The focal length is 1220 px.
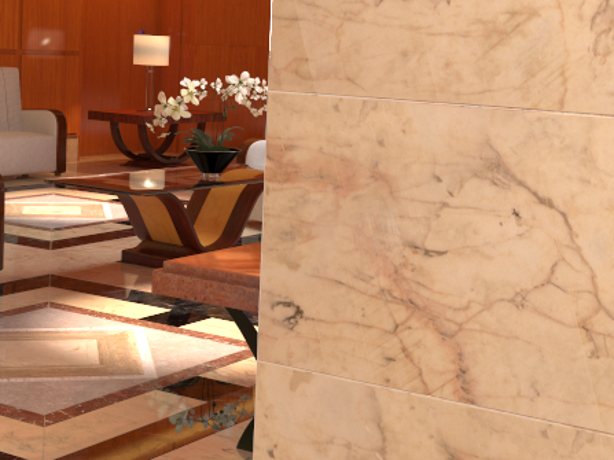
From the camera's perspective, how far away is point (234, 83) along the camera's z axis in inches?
280

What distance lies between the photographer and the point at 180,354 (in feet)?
16.7

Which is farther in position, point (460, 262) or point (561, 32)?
point (460, 262)

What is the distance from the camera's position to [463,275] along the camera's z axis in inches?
95.6

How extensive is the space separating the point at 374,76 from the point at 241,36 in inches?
451

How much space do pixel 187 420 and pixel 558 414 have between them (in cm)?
211

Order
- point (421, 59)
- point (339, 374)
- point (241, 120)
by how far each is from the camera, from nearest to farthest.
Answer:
point (421, 59) → point (339, 374) → point (241, 120)

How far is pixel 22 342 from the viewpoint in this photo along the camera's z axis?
17.1 ft

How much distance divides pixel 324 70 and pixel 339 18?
12 cm

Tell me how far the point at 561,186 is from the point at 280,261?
0.68m

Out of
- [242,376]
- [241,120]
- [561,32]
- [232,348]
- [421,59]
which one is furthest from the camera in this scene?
[241,120]

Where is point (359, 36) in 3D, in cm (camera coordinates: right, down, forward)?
(11, -40, 250)

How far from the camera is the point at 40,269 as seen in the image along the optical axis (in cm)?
673

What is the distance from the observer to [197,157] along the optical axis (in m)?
7.00

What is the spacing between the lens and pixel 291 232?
2648 millimetres

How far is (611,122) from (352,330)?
0.72m

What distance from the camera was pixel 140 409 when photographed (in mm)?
4349

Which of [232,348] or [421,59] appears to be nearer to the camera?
[421,59]

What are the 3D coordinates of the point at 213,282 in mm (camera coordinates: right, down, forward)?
(-278, 154, 3707)

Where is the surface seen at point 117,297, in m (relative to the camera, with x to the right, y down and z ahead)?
(-0.93, 0.33, 6.12)

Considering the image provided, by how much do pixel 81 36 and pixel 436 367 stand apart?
9.99 m

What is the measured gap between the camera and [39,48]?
37.6 ft
